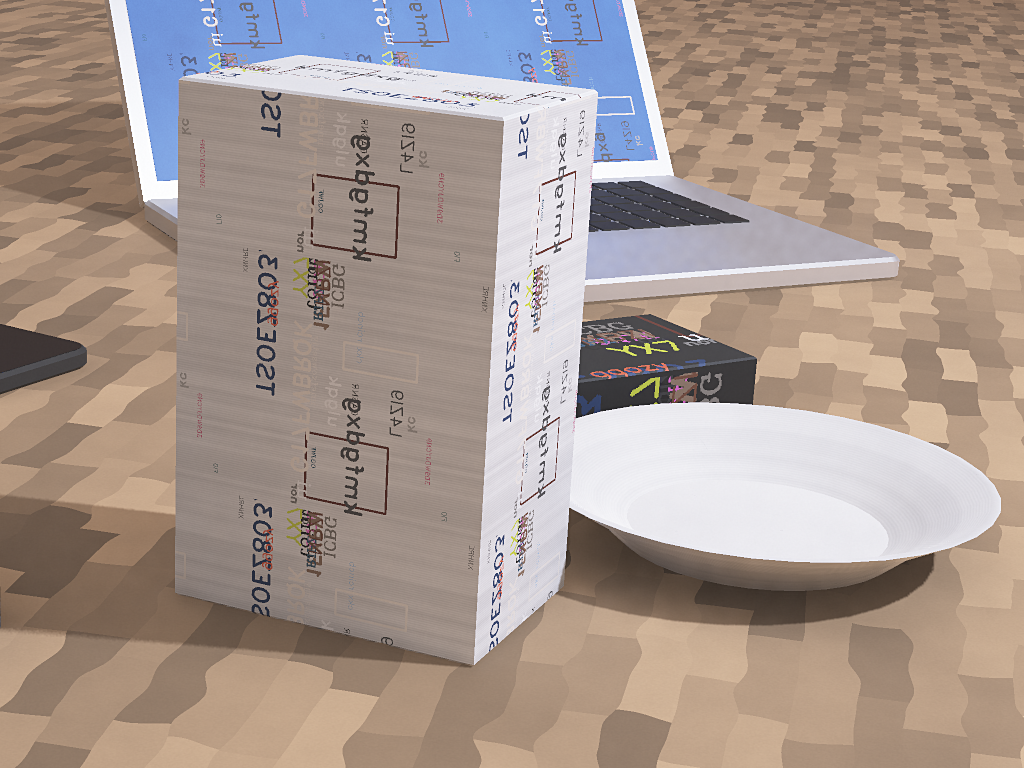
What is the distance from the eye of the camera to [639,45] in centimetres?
118.7

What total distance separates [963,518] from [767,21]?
1.633 meters

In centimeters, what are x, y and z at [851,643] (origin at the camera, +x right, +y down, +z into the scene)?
(9.6, 7.4, 55.3)

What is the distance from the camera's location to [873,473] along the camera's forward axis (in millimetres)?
662

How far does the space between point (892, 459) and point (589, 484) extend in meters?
0.108

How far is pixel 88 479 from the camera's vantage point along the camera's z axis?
2.120 ft

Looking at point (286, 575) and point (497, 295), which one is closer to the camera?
point (497, 295)

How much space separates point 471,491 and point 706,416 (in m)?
0.196

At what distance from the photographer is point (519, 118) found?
0.490 m

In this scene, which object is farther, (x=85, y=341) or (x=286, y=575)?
(x=85, y=341)

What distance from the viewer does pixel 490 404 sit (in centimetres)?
50.4

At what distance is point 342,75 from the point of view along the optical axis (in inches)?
21.07

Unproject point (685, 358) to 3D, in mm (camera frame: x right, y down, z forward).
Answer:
(65, -10, 726)

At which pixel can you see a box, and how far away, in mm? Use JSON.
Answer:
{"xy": [378, 346], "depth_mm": 511}

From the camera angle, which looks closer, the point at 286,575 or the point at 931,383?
the point at 286,575

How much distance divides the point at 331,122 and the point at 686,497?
211 millimetres

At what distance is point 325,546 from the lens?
53.3 centimetres

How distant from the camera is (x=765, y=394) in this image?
2.574 feet
